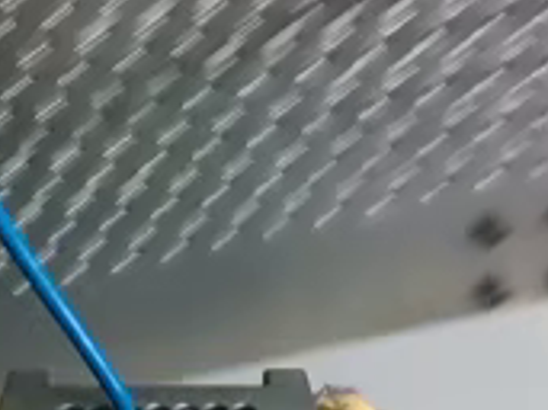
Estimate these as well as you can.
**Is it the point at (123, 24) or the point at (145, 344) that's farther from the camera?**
The point at (145, 344)

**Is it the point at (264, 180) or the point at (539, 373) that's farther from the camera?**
The point at (539, 373)

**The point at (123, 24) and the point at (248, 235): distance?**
9.8 cm

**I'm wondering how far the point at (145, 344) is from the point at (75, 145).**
9.7 cm

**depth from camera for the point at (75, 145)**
34.5 cm

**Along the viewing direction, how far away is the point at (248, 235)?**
37.6 cm

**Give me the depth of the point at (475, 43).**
34.6 cm

